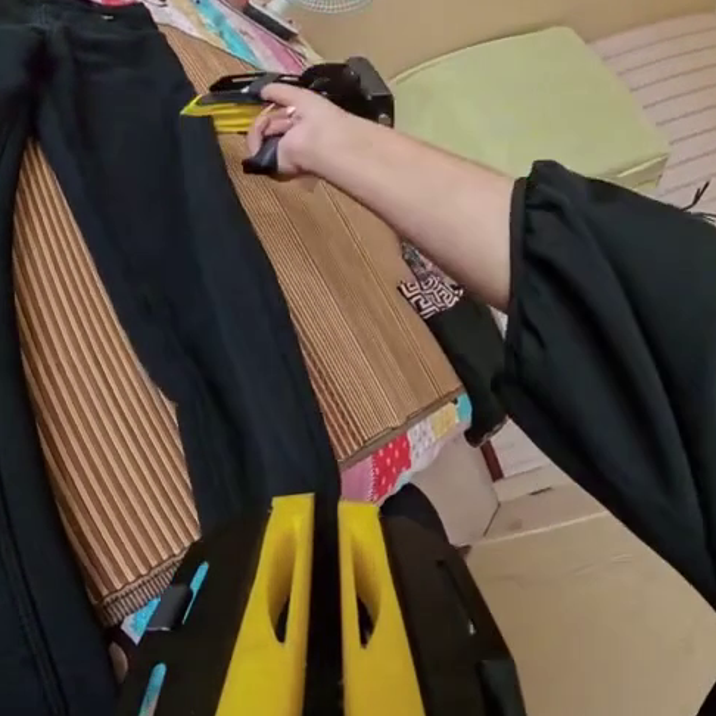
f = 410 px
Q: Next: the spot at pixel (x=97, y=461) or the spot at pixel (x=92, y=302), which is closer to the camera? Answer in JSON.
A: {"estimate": "spot at pixel (x=97, y=461)"}
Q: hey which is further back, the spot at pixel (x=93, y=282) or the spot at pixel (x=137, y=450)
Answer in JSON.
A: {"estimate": "spot at pixel (x=93, y=282)"}
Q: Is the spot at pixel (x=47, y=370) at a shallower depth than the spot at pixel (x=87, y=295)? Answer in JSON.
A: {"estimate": true}
